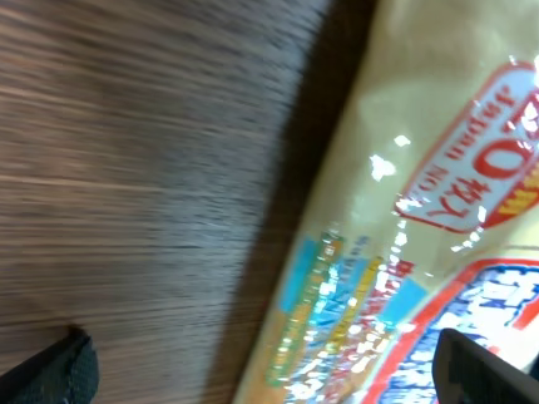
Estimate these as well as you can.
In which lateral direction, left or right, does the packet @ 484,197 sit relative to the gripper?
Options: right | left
right
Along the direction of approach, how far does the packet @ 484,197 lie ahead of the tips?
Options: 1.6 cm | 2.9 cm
1.6 cm
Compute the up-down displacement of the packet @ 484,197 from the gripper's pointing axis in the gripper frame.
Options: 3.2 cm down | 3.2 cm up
3.2 cm up
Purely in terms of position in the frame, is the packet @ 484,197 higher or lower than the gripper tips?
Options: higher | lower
higher
